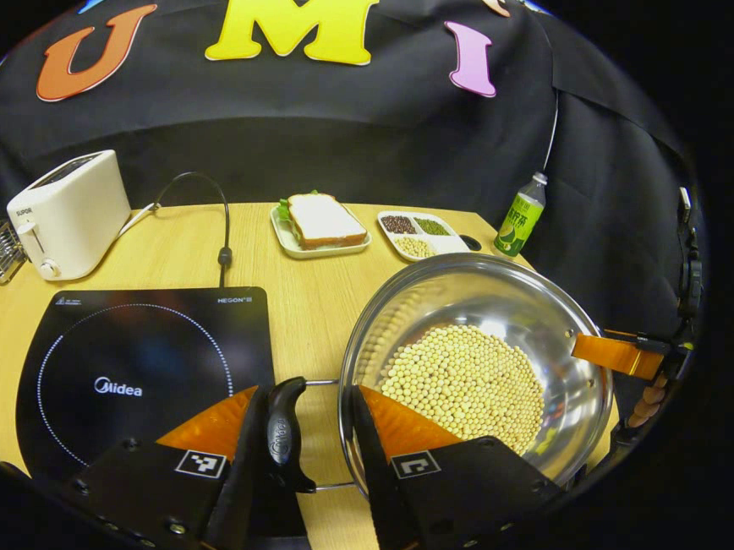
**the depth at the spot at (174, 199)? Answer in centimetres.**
Roughly 44.4cm.

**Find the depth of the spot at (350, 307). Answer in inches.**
It's 11.9in away.

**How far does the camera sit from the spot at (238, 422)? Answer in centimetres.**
I'd estimate 9.2cm.

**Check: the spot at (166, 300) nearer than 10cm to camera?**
No

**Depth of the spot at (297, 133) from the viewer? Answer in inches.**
18.4in.

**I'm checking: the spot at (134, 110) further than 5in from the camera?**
Yes

